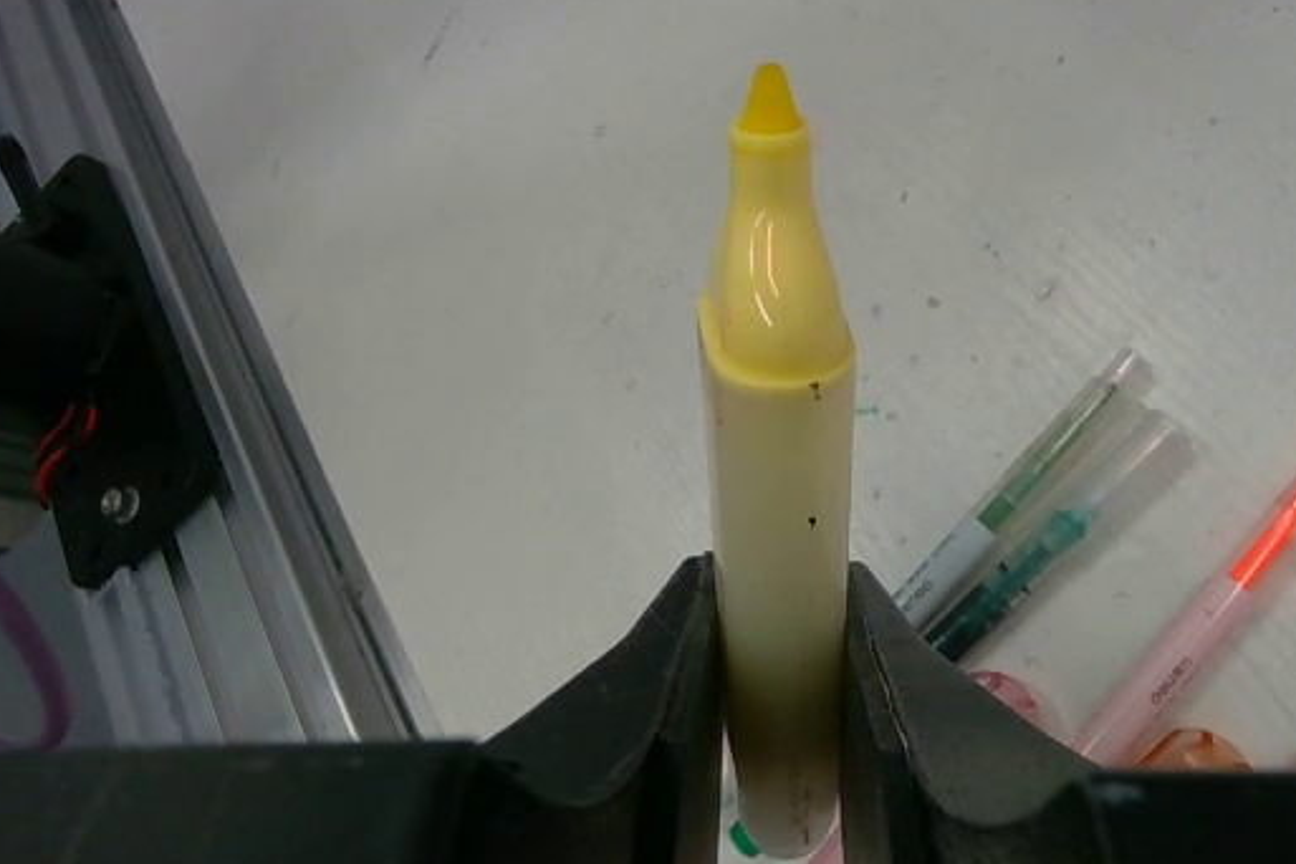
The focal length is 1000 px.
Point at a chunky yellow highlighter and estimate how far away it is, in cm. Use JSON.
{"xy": [776, 339], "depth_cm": 8.8}
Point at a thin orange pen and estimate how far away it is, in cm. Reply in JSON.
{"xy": [1226, 600], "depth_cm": 20.8}
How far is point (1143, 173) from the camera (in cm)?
24.5
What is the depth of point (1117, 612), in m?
0.221
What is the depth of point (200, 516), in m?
0.351
